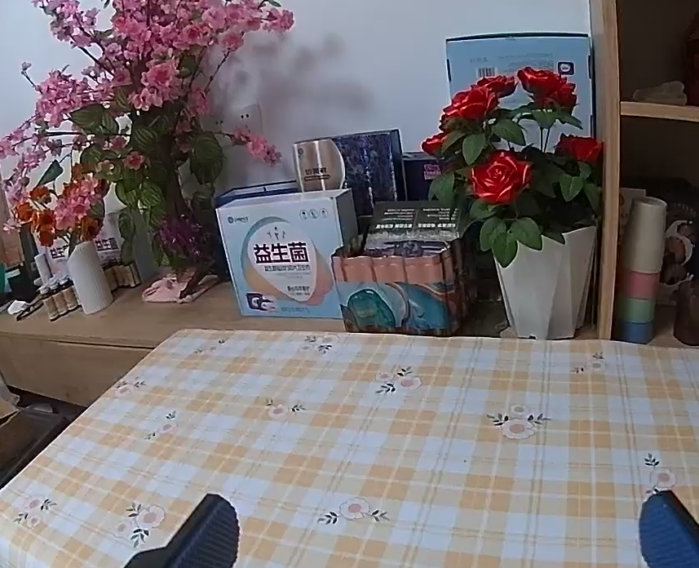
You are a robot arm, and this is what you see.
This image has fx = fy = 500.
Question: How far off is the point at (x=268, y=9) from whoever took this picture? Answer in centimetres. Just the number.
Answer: 91.8

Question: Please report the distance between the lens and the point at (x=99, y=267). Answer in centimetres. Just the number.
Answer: 131.2

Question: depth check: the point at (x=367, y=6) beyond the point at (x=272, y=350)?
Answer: yes

